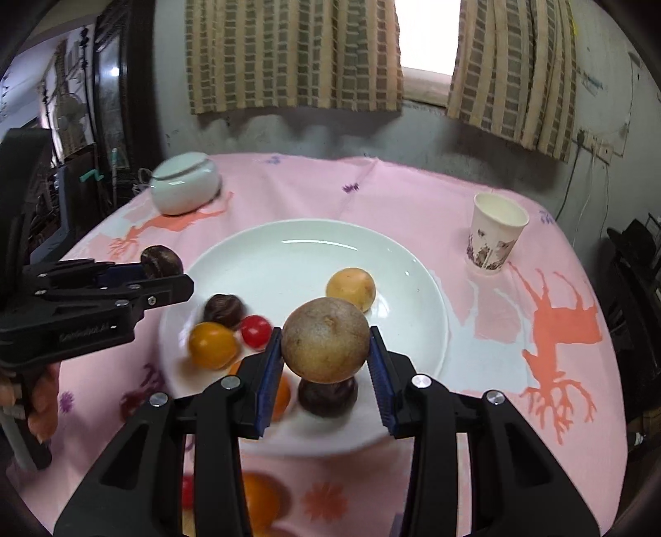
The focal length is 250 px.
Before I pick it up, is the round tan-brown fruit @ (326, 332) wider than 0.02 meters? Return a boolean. True
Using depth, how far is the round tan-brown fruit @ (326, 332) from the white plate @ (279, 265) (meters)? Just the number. 0.191
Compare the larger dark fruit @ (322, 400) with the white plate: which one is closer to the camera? larger dark fruit
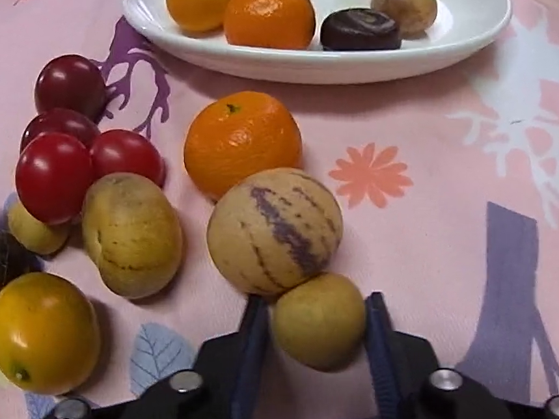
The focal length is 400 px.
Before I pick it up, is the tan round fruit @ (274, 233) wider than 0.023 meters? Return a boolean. True
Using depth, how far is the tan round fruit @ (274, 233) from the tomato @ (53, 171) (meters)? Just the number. 0.078
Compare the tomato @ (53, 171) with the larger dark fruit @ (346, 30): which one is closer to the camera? tomato
